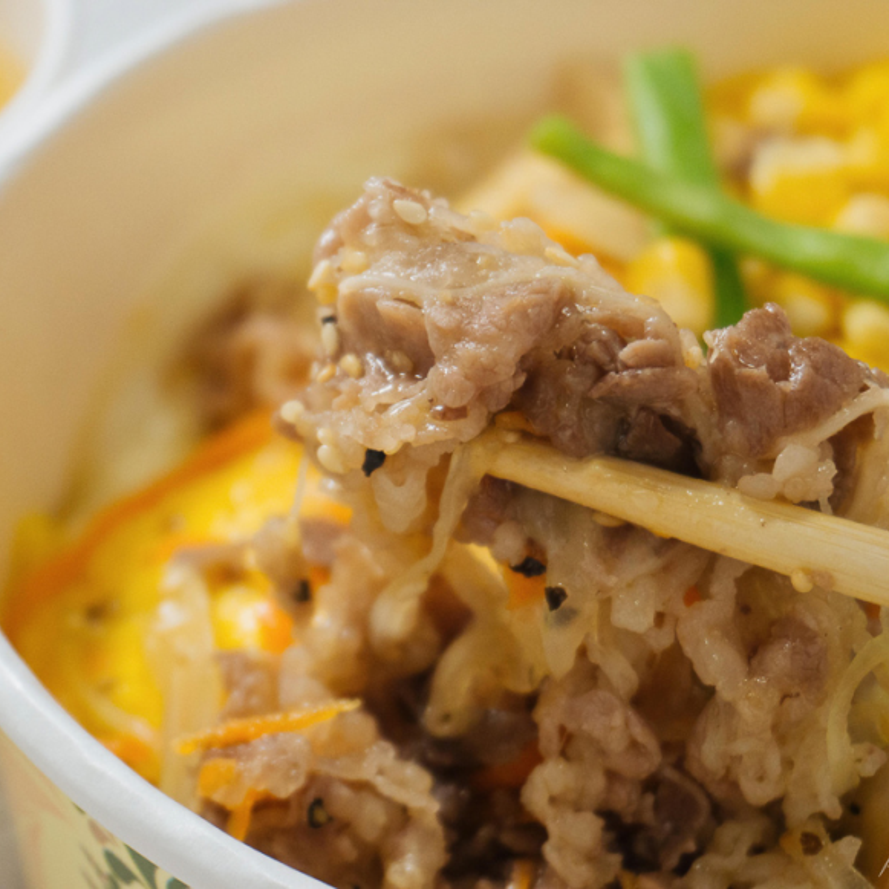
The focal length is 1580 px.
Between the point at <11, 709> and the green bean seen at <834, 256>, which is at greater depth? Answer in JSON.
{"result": "green bean seen at <834, 256>"}
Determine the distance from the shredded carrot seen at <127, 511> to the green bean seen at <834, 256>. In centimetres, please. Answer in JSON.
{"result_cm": 6.4}
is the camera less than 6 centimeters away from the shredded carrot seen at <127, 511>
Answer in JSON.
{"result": false}
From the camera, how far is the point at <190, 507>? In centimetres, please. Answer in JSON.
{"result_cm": 13.4}
